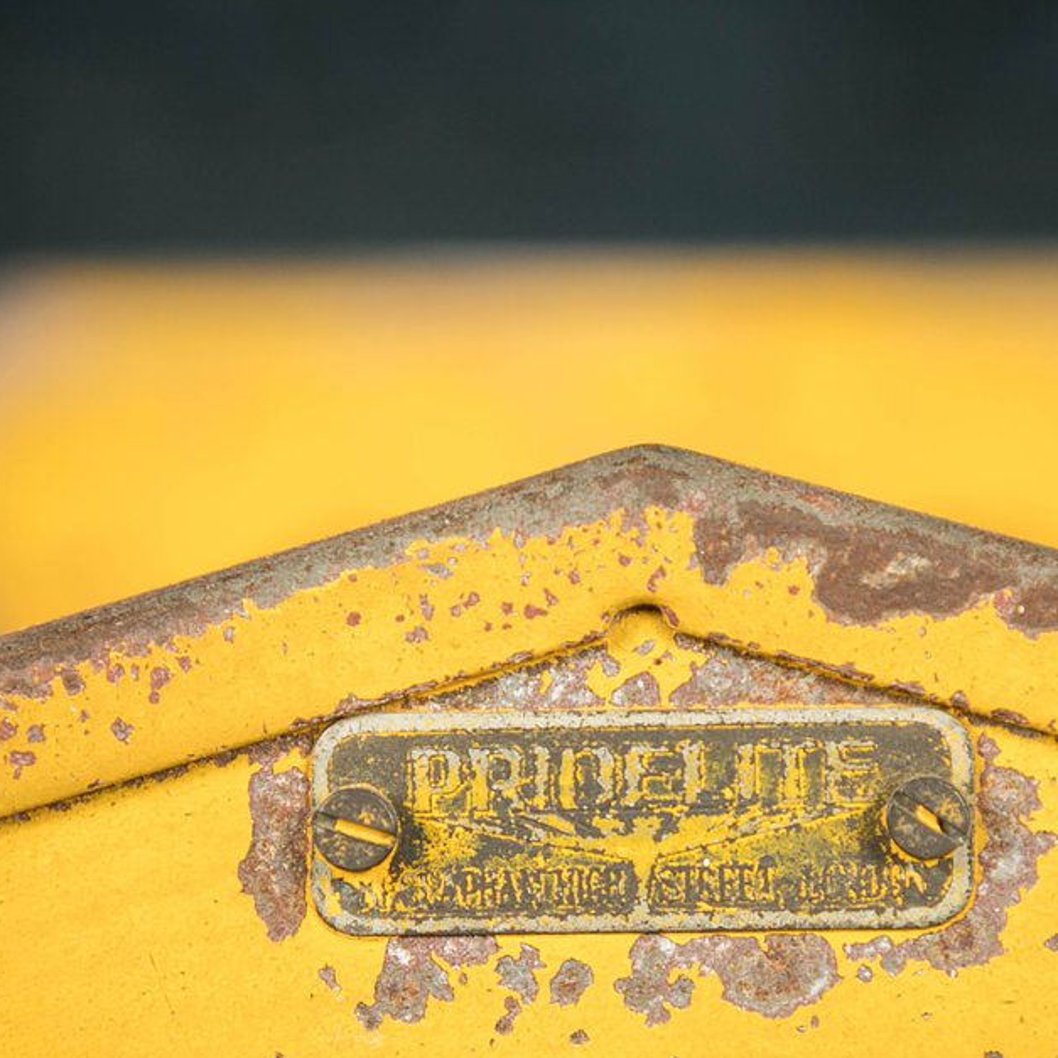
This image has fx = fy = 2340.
[request] length the brass nameplate at pixel (640, 819) please
Give it in cm. Roughly is fine. Write numbers in words.
[reply] five centimetres
